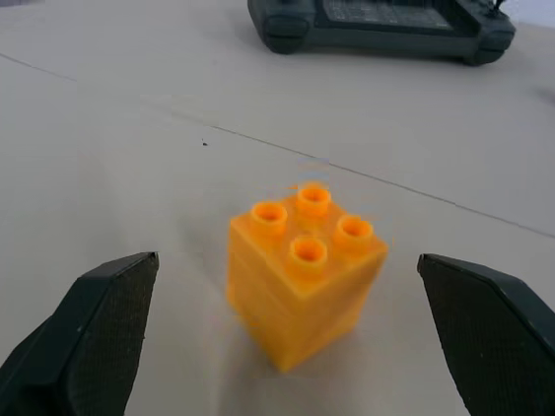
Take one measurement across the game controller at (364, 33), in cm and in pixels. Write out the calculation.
Physical size ≈ 20.8 cm
Endpoints: (257, 33), (515, 33)
Apparent size = 515 − 257 = 258 px
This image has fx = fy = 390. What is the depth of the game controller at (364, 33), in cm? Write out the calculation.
Depth = focal length × physical size / apparent size = 390 × 20.8 / 258 = 31.4 cm
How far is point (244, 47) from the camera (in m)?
0.31
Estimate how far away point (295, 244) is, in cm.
10.0
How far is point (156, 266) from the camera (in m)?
0.10
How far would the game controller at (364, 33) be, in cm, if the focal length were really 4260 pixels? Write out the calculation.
Depth = focal length × physical size / apparent size = 4260 × 20.8 / 258 = 343.4 cm
